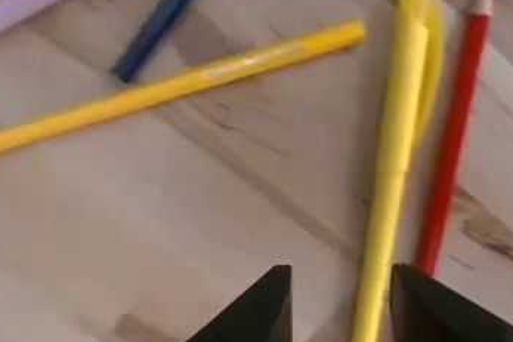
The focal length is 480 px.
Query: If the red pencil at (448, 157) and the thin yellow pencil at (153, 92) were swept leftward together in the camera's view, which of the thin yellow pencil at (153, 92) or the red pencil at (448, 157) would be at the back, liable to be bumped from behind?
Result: The red pencil
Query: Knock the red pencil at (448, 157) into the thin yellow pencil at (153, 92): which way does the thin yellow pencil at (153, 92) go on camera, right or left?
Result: Left
